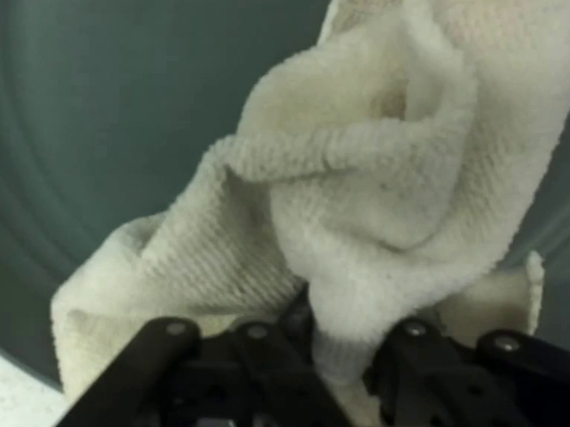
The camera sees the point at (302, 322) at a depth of 0.132 meters.
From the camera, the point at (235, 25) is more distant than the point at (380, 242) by 0.025 meters.
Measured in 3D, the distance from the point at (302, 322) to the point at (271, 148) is 0.042 meters.
